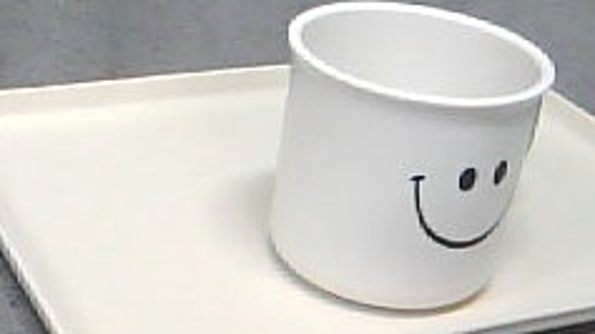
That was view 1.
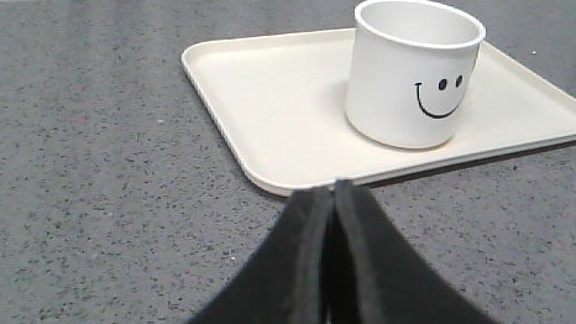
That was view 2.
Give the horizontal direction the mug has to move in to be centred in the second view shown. left
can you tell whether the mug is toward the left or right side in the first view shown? right
